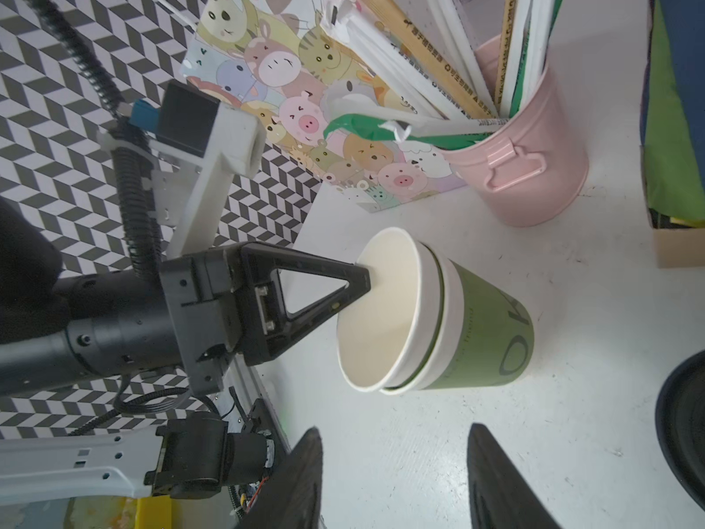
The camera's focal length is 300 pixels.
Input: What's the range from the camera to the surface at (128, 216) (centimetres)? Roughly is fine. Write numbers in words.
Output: sixteen centimetres
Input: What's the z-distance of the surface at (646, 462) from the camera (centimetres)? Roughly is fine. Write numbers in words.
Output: sixteen centimetres
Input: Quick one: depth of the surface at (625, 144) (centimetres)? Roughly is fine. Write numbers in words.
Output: twenty-two centimetres
